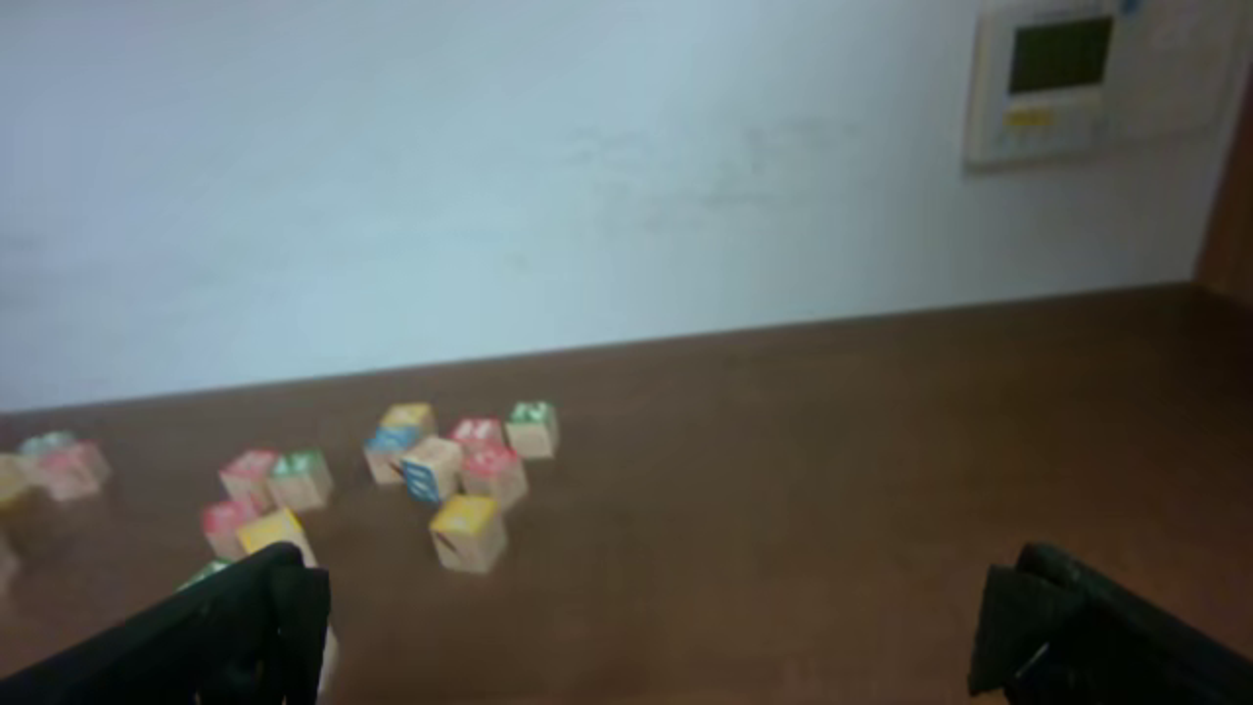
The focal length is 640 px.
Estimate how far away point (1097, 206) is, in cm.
60.7
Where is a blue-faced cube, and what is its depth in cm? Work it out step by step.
Location: (433, 461)
Edges: (423, 501), (436, 437)
Size in the image = sqrt((436 - 423)^2 + (501 - 437)^2) = 65 px
True size: about 4.4 cm
Distance from the camera = focal length * true size / size in the image = 640 * 4.4 / 65 = 43.3 cm
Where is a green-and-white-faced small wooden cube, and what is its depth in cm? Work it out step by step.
Location: (533, 420)
Edges: (531, 402), (531, 457)
Size in the image = 457 - 402 = 55 px
True size: about 4.1 cm
Distance from the camera = focal length * true size / size in the image = 640 * 4.1 / 55 = 47.7 cm
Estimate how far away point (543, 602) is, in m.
0.348
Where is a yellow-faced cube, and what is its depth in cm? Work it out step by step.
Location: (466, 527)
Edges: (468, 496), (468, 570)
Size in the image = 570 - 496 = 74 px
True size: about 4.3 cm
Distance from the camera = focal length * true size / size in the image = 640 * 4.3 / 74 = 37.2 cm
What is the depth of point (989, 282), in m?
0.638
